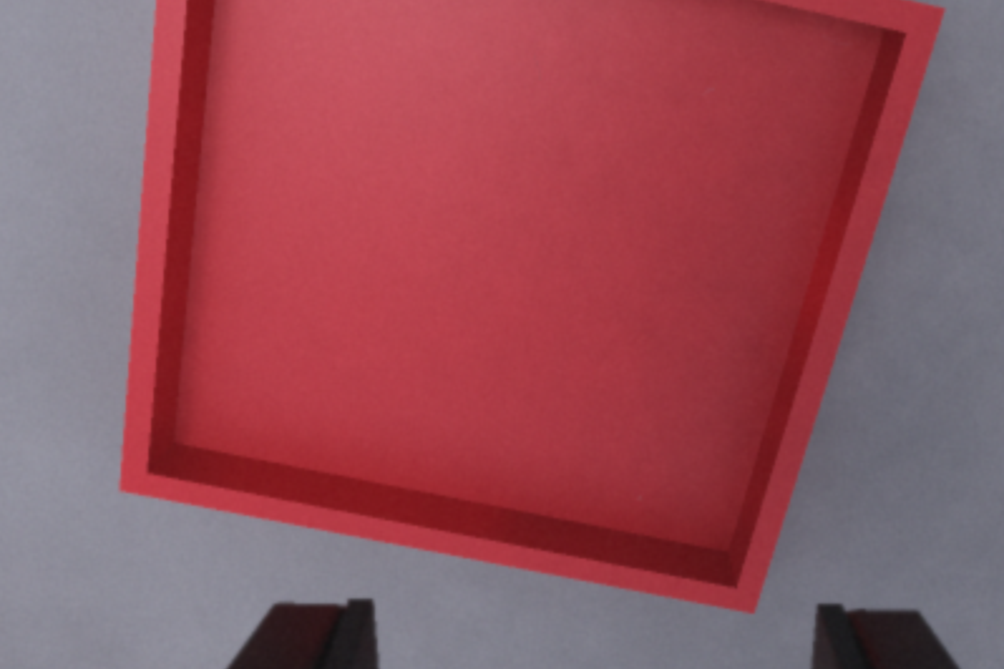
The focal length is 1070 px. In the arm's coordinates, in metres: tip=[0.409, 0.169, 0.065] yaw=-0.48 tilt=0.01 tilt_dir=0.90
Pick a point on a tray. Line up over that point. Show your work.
Tray: at (496, 225)
Going straight down, the gripper lands at: (594, 275)
Offset right in the image ≈ -0.018 m
Offset up in the image ≈ 0.010 m
Image right, in the arm's axes = (cos(yaw), sin(yaw)) = (cos(-0.48), sin(-0.48)) = (0.887, -0.462)
Image up, in the arm's axes = (-sin(yaw), cos(yaw)) = (0.462, 0.887)
Move = offset right × image right + offset up × image up = -0.018 × (0.887, -0.462) + 0.010 × (0.462, 0.887) = (-0.011, 0.017) m
New position = tip + move = (0.409, 0.169) + (-0.011, 0.017) = (0.398, 0.186) m
Length of the move = √((-0.011)² + 0.017²) = 0.02025 m
Lined up before the move (within 0.02 m)? 0.02025 ≥ 0.02, so no
